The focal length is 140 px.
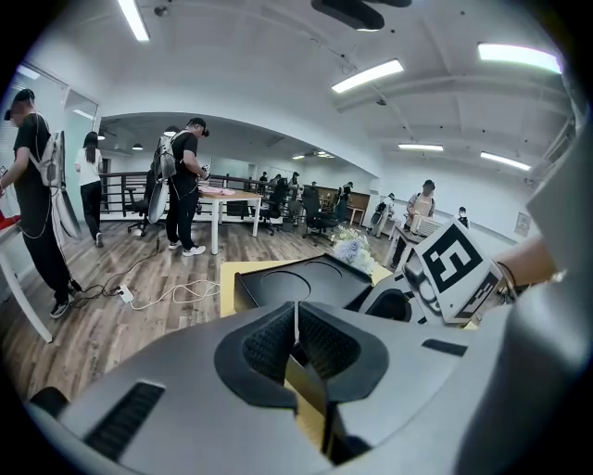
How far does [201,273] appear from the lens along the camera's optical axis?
4.201 ft

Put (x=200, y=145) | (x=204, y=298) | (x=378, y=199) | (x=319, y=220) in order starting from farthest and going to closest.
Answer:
(x=378, y=199)
(x=200, y=145)
(x=319, y=220)
(x=204, y=298)

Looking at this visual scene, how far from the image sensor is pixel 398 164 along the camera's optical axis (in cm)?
418.8

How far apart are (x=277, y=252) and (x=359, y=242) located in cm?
177.3

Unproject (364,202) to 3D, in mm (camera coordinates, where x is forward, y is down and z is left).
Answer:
(5583, -1424, -2999)

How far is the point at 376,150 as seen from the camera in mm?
4289

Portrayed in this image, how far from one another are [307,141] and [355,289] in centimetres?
376.2

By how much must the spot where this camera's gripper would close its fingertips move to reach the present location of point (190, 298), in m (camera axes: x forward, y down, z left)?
(0.856, 0.476, 0.890)

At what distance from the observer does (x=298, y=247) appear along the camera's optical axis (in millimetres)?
2426

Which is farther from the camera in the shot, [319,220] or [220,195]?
[319,220]

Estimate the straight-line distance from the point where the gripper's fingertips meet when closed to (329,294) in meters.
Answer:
0.141

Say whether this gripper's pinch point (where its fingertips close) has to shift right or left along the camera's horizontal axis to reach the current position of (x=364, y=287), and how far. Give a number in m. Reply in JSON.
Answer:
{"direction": "right", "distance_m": 0.135}

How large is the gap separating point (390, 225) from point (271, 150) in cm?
527.5

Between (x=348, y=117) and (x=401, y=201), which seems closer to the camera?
(x=348, y=117)

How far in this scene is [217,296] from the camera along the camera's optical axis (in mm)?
1073

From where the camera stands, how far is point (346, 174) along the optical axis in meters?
5.430

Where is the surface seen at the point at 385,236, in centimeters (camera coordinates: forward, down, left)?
(488.8, 1.4, -353.6)

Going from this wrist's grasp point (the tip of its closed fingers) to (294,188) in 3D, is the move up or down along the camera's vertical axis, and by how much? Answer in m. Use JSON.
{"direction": "up", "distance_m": 1.215}

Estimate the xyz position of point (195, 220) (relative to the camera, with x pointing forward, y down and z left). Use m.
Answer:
(2.484, -0.312, 1.997)

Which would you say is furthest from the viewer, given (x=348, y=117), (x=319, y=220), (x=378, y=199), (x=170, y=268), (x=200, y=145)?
(x=378, y=199)

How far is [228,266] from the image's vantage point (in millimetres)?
372

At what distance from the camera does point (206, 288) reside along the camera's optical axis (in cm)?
112.5

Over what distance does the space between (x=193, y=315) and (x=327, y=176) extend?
19.520 feet

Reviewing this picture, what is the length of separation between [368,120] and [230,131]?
4528 mm

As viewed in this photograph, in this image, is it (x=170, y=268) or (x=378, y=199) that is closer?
(x=170, y=268)

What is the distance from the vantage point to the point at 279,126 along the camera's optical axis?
2.665 metres

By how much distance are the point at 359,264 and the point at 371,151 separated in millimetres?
5502
